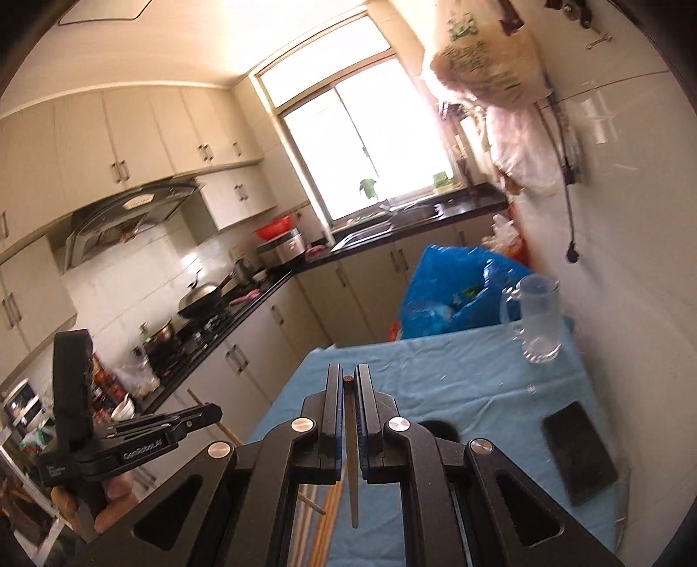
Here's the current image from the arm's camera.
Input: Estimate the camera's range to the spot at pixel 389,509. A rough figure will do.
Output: 0.3 m
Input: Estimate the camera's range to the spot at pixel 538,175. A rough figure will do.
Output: 0.4 m
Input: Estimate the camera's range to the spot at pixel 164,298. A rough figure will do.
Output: 1.5 m
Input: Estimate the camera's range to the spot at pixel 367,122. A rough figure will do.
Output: 1.7 m
